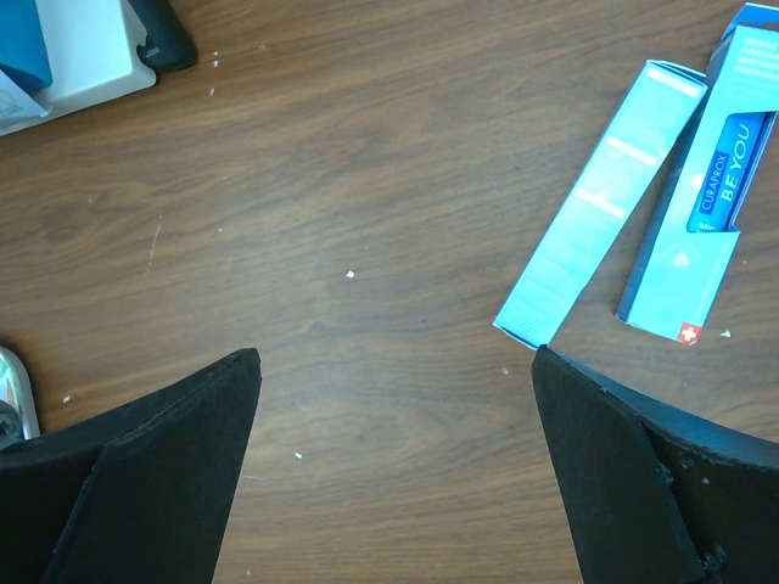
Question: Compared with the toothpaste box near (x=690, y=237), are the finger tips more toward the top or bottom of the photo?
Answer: bottom

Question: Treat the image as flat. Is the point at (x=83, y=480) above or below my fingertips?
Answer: below

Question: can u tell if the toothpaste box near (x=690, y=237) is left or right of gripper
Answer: right

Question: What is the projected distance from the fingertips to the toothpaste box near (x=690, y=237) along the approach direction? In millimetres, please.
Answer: 100 millimetres

